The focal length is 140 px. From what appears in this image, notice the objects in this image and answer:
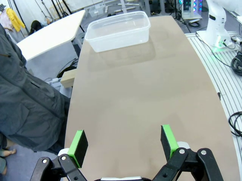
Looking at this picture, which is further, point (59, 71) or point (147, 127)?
point (59, 71)

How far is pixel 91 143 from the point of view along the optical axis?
451 mm

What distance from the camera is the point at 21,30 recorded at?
2.929m

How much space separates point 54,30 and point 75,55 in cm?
126.1

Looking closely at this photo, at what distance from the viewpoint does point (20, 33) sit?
2.861m

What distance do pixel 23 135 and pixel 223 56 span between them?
45.34 inches

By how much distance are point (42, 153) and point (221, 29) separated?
7.218 feet

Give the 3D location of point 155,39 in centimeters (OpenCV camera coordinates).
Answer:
(17.1, -27.5, 66.8)

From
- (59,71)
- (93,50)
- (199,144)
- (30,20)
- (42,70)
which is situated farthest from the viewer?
(30,20)

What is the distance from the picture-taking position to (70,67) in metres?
2.114

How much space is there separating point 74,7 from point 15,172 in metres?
3.938

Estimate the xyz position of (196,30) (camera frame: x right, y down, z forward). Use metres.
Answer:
(1.304, -1.097, 2.004)

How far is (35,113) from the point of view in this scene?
49.2 cm

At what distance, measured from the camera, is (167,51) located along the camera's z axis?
0.605 metres

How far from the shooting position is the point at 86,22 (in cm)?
297.8

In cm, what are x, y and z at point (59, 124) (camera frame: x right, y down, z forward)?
(-30.6, 15.4, 61.5)

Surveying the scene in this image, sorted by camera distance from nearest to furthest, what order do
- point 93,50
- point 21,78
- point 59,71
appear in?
1. point 21,78
2. point 93,50
3. point 59,71

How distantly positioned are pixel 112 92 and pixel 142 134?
20.9 centimetres

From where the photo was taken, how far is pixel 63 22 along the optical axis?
1164 millimetres

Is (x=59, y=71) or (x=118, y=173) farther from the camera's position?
(x=59, y=71)

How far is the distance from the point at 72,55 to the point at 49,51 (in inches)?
33.56

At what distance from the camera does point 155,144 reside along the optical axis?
40.3 centimetres

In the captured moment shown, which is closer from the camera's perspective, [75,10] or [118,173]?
[118,173]
